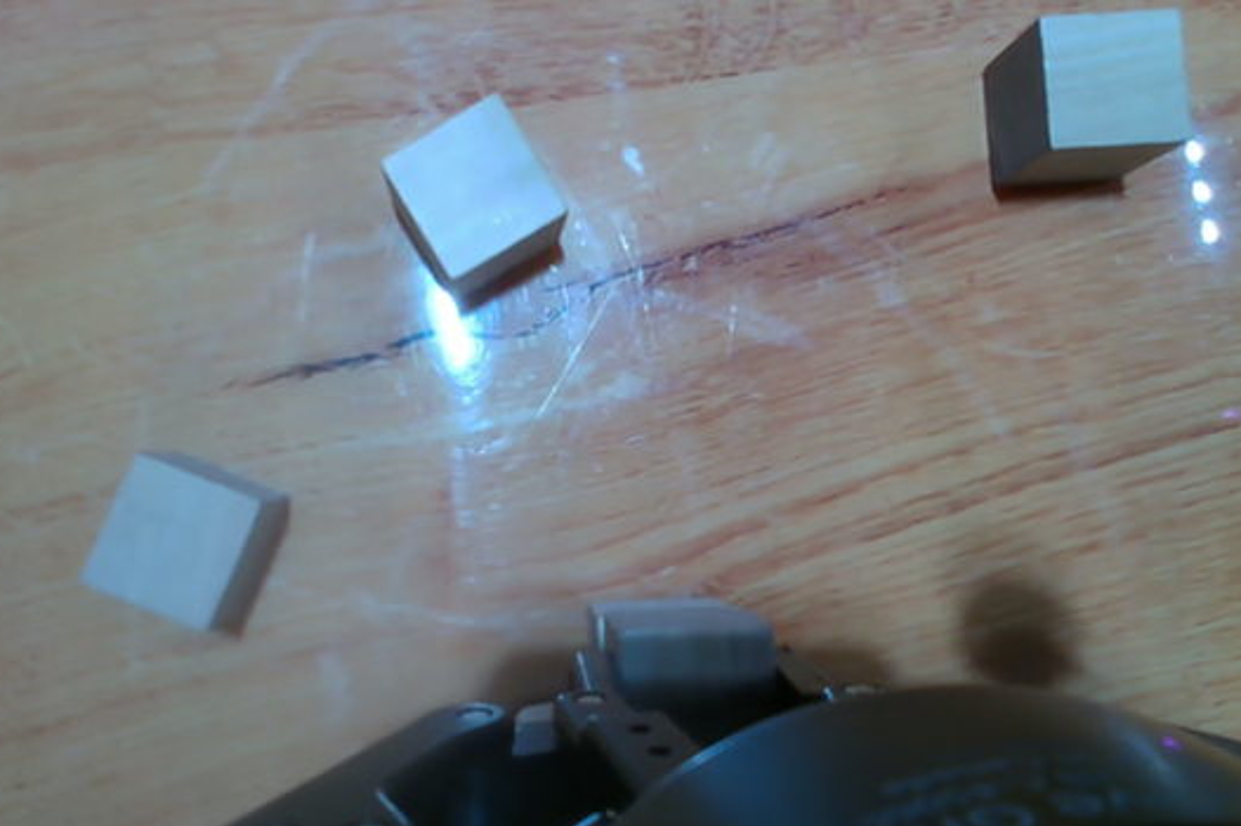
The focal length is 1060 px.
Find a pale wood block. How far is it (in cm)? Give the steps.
Location: (192, 532)
Opposite edges: (110, 509), (263, 572)
Span in pixels = √((263 - 110)² + (572 - 509)²) = 165 px
True span ≈ 3.8 cm
Depth = focal length × true span / span in pixels = 1060 × 3.8 / 165 = 24.4 cm
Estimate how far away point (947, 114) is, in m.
0.258
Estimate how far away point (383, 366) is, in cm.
25.7
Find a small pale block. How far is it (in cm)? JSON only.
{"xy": [1088, 86], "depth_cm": 22.8}
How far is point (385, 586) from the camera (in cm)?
25.5
